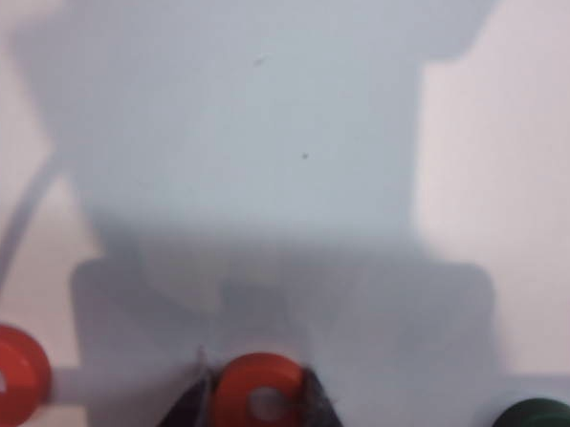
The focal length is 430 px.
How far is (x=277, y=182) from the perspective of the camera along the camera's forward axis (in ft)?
0.296

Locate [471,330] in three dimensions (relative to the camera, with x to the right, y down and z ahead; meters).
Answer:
(0.042, 0.026, 0.097)

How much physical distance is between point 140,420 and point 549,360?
9.6 cm

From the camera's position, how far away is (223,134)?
88mm

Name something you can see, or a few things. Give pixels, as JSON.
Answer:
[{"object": "red-orange ring", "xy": [260, 399]}, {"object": "dark green ring", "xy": [540, 426]}]

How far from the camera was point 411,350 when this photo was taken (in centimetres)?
9.9

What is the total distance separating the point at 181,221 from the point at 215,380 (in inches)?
1.52

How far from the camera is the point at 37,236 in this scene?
95 mm

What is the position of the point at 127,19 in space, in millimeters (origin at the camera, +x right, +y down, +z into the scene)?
(-30, -37, 84)

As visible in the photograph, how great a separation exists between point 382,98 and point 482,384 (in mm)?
69

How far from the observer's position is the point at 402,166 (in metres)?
0.089

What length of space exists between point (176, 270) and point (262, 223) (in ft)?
0.072

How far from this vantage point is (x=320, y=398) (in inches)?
3.38

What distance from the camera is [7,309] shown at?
9.9cm

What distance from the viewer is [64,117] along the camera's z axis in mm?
89
